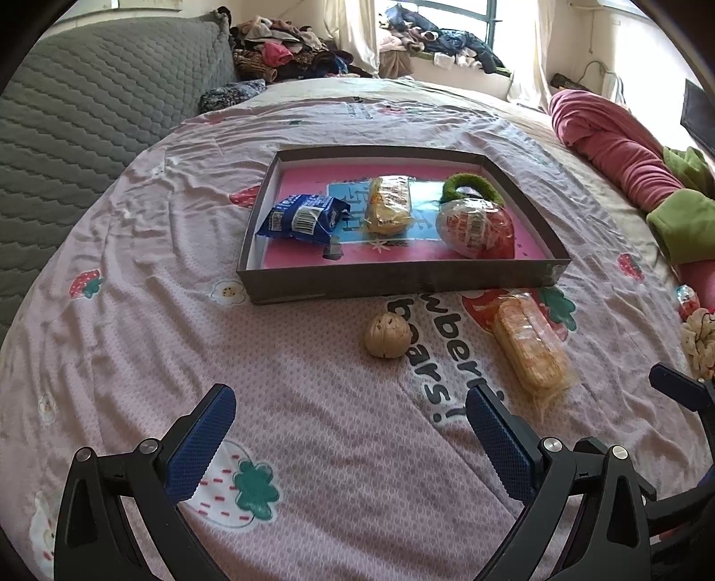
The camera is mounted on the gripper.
1. Check which of the spot at <361, 211> and the spot at <413, 423> is farther from the camera.
The spot at <361, 211>
2. Please identify which of the spot at <483, 186> and the spot at <467, 217> is nearest the camera.
The spot at <467, 217>
3. Can you tell me which is farther away, the spot at <579, 248> or the spot at <422, 358>?
The spot at <579, 248>
4. Along the viewing direction, how far away is the spot at <549, 314>?
0.203 metres
